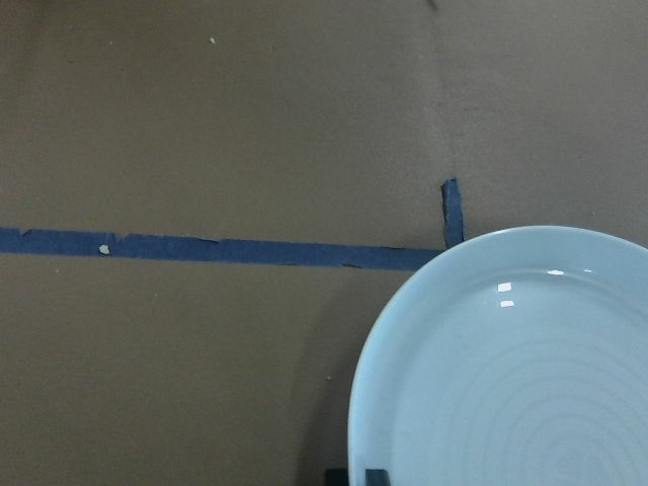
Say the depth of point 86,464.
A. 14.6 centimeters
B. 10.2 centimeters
A.
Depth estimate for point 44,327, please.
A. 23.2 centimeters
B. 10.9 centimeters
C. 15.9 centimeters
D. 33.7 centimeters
C.
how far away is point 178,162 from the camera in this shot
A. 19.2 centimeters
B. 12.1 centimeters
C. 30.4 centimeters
A.
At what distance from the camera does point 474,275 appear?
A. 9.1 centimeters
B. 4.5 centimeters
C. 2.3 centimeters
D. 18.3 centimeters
D.
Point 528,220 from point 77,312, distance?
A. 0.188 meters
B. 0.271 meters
A.
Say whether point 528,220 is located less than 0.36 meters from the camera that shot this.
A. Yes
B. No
A.
